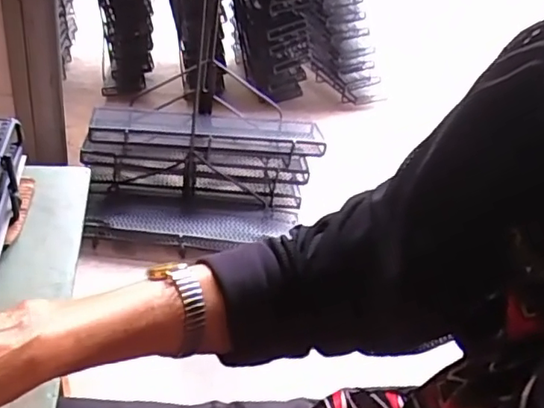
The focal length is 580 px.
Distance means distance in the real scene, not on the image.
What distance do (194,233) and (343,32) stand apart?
116.0cm

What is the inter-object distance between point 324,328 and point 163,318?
0.456 feet

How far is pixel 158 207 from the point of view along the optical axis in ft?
5.256

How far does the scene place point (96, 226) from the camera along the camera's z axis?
144.1 centimetres

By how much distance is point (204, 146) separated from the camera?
1.522 meters

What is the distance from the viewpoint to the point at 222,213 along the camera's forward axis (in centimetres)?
162.5

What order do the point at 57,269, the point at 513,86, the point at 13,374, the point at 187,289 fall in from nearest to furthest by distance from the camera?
the point at 513,86 < the point at 13,374 < the point at 187,289 < the point at 57,269

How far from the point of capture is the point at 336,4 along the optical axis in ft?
7.101

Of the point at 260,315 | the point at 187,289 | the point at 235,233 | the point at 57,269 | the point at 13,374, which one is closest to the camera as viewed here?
the point at 13,374

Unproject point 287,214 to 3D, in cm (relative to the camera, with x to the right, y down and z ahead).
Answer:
(4.0, 2.8, 161.6)

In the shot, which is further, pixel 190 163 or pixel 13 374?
pixel 190 163

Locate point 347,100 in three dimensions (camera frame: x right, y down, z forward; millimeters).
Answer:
(302, -424, 2383)

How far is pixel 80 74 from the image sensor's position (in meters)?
2.568

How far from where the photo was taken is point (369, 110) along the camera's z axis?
2457 millimetres

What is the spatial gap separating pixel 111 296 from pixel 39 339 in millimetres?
63

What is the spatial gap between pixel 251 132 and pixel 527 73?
1.401 meters

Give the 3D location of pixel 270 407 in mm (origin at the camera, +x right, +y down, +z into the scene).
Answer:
(-3, 190, 552)

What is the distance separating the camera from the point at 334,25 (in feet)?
7.208

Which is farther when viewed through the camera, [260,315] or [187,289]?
[260,315]

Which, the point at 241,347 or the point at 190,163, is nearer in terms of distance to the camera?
the point at 241,347

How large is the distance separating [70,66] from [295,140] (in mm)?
1481

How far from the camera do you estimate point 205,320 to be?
394 millimetres

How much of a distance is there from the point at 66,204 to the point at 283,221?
0.928 metres
